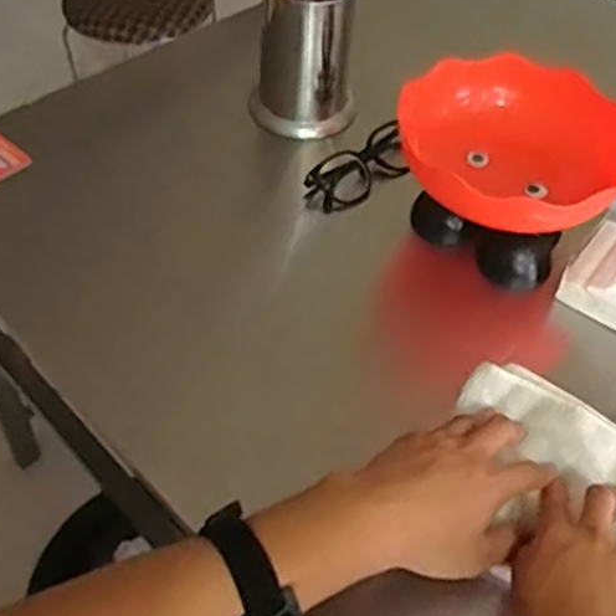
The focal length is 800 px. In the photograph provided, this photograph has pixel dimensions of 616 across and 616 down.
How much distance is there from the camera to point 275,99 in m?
0.871

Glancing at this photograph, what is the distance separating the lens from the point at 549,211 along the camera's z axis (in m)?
0.668

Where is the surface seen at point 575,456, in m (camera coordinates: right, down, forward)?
(0.202, 0.107, 0.611)

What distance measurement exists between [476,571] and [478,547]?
1.6 centimetres

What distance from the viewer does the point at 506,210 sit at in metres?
0.678

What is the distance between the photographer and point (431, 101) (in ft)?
2.411

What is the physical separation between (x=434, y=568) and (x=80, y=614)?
206 mm

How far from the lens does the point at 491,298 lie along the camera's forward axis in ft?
2.471

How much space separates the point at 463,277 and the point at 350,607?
31.5cm

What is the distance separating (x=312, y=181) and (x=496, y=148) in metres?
0.189

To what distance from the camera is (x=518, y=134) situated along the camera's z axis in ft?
2.438

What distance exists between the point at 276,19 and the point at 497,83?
251 mm

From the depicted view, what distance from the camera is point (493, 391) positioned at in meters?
0.641

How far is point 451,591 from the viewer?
23.36 inches

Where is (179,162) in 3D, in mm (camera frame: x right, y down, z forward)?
(-216, -254, 1354)

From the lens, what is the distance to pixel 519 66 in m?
0.725

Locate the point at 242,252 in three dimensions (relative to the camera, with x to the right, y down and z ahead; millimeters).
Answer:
(-84, -79, 1075)
